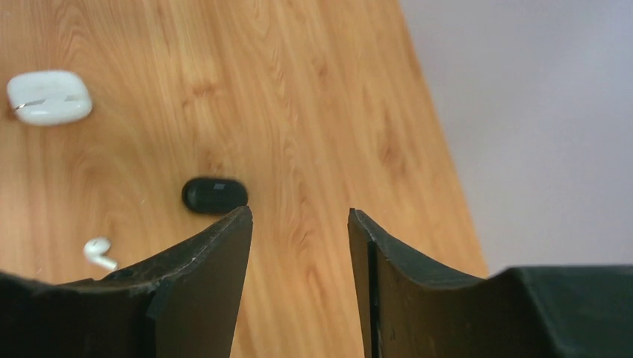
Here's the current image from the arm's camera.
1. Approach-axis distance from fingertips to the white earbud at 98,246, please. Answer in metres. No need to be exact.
0.05
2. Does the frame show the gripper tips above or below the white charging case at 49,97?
Below.
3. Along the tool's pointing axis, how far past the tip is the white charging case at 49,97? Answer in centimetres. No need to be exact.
14
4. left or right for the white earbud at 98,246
left
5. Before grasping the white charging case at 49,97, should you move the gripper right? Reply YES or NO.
NO.
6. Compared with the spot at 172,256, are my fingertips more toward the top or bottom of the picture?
Top.
